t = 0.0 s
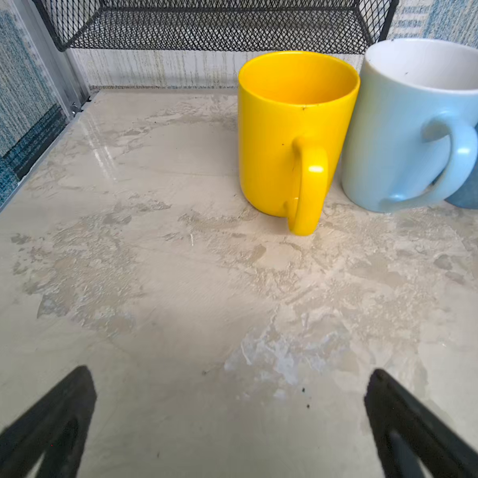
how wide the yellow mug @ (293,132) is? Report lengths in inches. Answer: 2.9in
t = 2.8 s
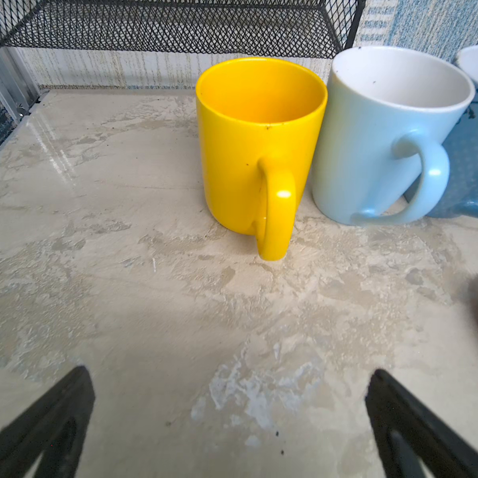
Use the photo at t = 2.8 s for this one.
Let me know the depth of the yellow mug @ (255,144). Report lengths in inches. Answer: 5.7in
